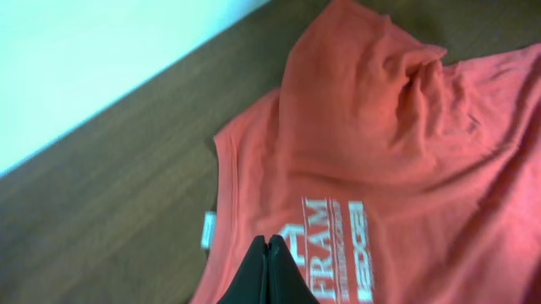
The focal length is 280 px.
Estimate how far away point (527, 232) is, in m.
0.304
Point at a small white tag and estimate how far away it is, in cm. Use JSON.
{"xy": [207, 230], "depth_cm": 28.9}
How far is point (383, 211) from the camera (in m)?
0.305
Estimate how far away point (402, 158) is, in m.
0.331
